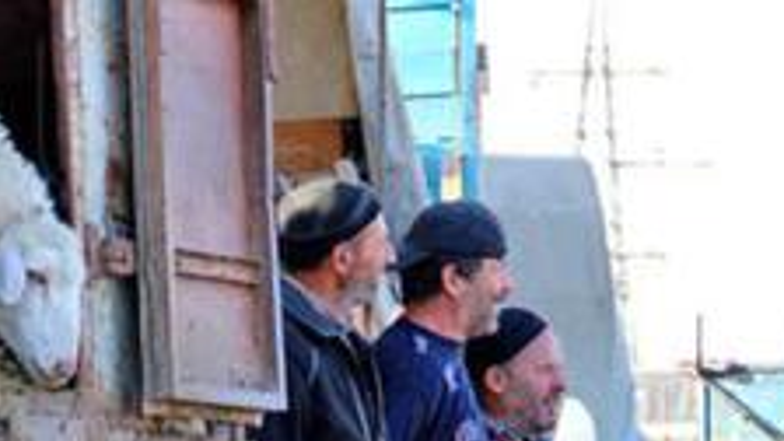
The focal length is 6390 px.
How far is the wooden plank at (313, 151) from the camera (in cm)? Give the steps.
Opposite edges: (273, 147), (344, 147)
True span ≈ 21.5 cm
Span in pixels = 344 − 273 = 71 px
Depth = focal length × true span ÷ span in pixels = 6390 × 21.5 ÷ 71 = 1935.0 cm
